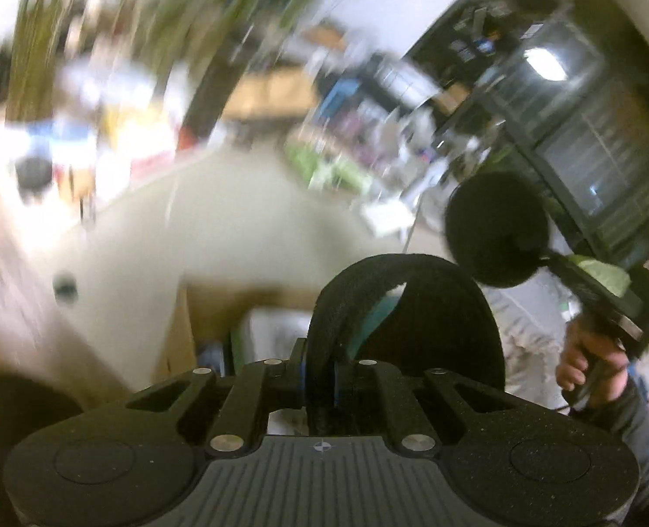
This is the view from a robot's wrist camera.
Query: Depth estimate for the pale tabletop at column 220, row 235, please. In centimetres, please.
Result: 43.4 cm
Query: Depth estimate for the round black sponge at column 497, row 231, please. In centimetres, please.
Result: 29.4 cm
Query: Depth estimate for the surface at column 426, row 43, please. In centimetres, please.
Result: 115.6 cm
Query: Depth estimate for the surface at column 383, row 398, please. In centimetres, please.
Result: 7.5 cm
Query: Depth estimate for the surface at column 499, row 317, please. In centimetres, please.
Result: 151.1 cm
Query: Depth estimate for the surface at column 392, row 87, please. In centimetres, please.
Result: 89.8 cm
